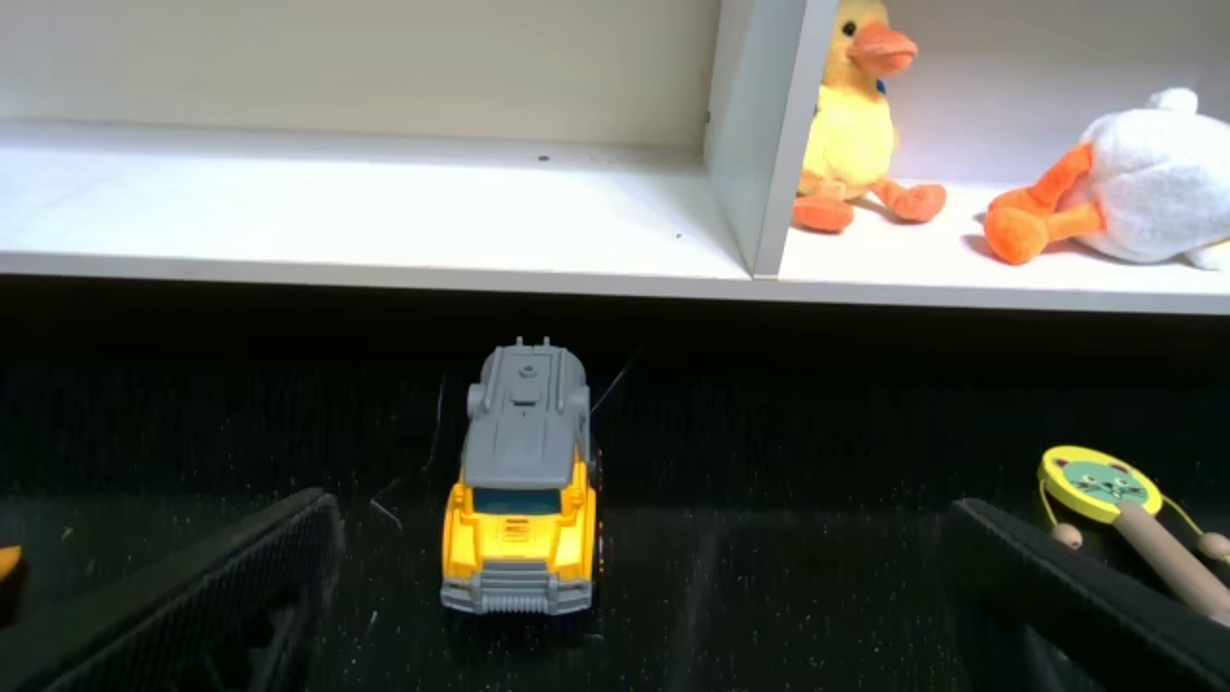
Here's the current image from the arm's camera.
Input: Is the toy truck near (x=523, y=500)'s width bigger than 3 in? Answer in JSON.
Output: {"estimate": false}
